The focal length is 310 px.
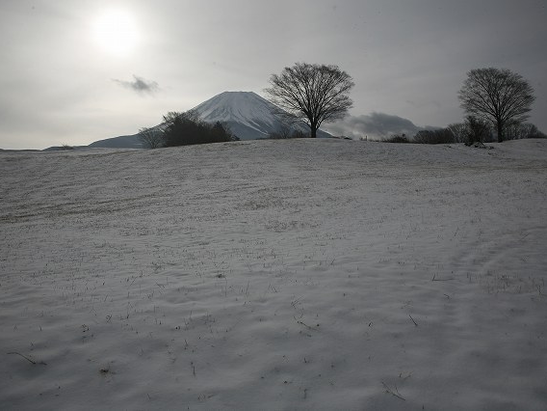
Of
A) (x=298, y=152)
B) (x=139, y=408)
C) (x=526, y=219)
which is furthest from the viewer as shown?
(x=298, y=152)

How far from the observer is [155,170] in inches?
1235

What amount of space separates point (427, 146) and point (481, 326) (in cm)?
4084

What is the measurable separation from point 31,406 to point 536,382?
6547mm

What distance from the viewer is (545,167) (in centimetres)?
2728

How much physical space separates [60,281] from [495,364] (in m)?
9.71

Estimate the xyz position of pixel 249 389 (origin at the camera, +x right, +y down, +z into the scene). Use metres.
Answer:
(-0.32, 2.47, 4.11)

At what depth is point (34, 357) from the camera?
4.81 metres

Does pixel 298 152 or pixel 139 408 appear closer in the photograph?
pixel 139 408

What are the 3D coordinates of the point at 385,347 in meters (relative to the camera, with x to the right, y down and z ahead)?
(1.75, 2.22, 4.77)

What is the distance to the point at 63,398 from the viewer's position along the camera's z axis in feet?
13.2

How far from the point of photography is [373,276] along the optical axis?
24.6 ft

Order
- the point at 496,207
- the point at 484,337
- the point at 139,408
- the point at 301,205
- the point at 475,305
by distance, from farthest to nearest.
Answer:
the point at 301,205, the point at 496,207, the point at 475,305, the point at 484,337, the point at 139,408

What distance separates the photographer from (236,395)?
4.02 metres

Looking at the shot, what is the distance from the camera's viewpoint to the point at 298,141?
4217cm

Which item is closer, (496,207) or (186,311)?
(186,311)

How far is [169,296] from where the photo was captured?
274 inches

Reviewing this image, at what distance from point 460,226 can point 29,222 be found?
2107 cm

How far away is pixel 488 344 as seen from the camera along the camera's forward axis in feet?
15.5

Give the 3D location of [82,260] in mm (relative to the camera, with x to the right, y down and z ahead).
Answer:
(-6370, 1811, 10193)

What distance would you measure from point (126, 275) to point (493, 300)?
882 cm

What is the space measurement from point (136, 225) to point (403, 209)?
1325 centimetres

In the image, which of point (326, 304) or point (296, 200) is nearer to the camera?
point (326, 304)
